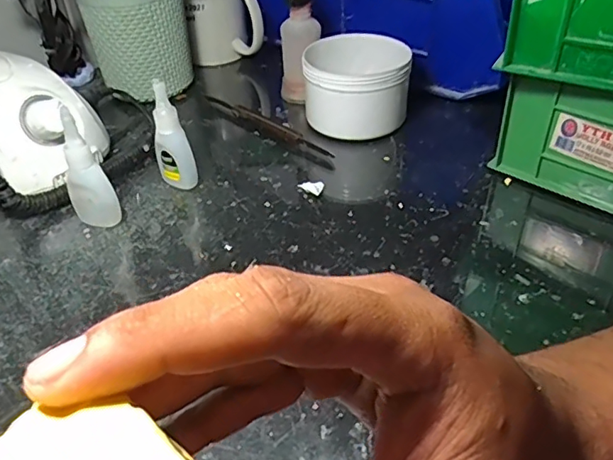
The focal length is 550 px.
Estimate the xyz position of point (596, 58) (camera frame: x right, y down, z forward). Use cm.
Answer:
(17.5, -10.3, 32.8)

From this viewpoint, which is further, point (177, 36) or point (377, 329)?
point (177, 36)

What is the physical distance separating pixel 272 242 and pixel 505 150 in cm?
19.2

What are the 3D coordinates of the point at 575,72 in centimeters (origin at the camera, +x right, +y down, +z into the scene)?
(16.6, -9.8, 33.8)

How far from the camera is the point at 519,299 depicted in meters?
0.32

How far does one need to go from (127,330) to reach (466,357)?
81 mm

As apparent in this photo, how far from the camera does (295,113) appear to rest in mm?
522

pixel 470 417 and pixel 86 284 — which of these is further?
pixel 86 284

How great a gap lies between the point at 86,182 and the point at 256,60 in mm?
298

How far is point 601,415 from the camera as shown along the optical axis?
0.586ft

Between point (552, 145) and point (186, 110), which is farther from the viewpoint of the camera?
point (186, 110)

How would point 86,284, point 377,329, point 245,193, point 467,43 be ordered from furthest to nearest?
point 467,43 > point 245,193 > point 86,284 > point 377,329

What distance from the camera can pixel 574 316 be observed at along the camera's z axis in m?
0.31

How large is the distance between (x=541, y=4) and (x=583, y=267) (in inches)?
7.91

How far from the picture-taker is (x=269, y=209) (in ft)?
1.32

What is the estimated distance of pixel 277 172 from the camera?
1.437 ft

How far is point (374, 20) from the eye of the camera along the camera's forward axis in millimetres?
523

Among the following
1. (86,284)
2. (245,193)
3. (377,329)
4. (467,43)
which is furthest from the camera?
(467,43)

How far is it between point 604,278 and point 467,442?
0.33 m

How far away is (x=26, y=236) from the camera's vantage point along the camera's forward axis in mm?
390

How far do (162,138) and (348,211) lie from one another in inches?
5.77

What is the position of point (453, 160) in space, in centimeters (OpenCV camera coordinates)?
(11.9, -5.6, 44.1)

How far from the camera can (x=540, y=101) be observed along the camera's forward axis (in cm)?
37.3
